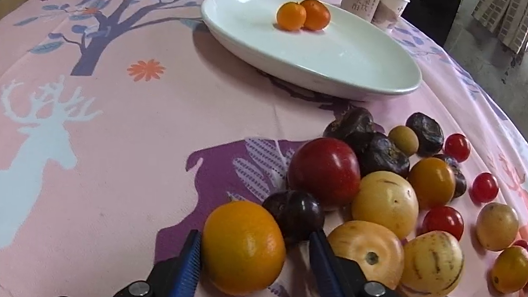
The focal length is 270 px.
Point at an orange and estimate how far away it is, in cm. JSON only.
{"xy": [243, 247], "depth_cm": 10.2}
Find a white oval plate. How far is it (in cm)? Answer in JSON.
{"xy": [371, 73], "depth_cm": 27.6}
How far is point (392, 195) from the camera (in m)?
0.13
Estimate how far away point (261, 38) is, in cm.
27.0
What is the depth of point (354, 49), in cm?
31.5
